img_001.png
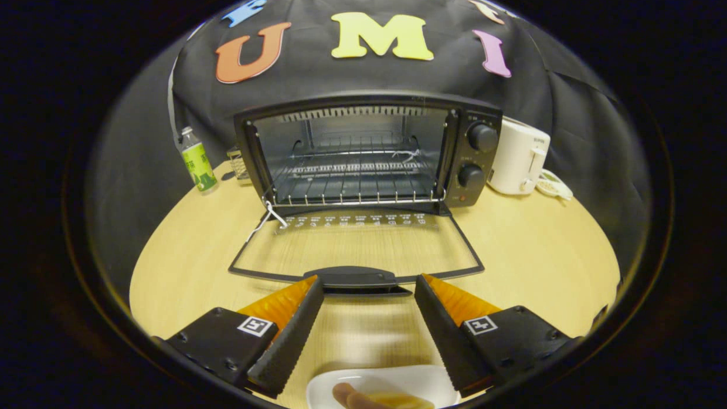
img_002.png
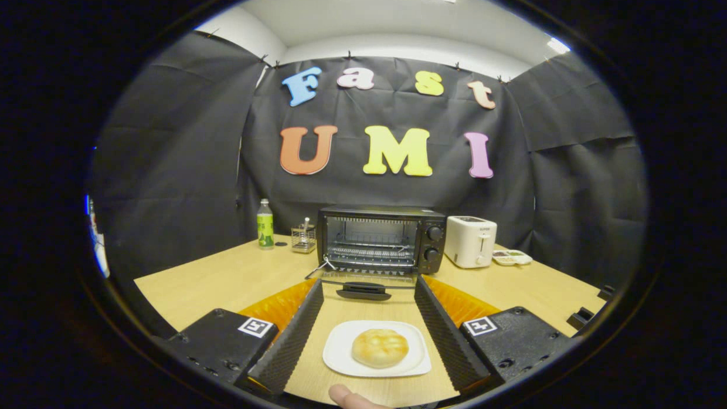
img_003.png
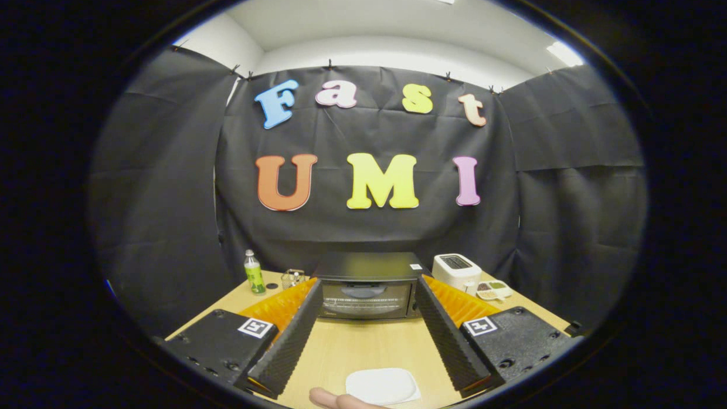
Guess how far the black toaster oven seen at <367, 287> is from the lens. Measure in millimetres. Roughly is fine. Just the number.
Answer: 434
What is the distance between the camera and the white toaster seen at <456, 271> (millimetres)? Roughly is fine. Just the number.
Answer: 515
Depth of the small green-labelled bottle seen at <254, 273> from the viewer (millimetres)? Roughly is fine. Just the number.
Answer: 552
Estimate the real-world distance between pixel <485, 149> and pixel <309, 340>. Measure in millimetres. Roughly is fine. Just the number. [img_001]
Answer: 308
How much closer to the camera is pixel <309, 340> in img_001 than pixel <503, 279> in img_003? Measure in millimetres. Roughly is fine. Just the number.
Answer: 789
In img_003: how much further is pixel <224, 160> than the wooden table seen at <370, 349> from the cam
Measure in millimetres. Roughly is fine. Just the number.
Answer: 422
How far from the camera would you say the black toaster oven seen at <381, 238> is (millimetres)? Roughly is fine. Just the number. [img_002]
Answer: 673
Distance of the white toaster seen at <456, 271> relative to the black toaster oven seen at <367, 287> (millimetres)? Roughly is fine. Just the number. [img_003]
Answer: 292
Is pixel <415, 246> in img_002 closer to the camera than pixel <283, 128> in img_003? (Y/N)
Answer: Y
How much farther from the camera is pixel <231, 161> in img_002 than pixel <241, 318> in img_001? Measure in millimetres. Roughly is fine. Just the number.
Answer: 739
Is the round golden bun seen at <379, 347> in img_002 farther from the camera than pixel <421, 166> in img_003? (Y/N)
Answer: N
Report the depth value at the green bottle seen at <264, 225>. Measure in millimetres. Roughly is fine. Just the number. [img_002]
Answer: 616
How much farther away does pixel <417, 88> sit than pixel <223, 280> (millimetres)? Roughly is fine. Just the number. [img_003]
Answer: 213
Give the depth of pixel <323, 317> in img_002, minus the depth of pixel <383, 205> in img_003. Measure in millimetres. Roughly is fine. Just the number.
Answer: -606
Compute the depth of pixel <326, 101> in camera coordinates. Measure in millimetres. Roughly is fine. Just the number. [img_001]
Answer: 168
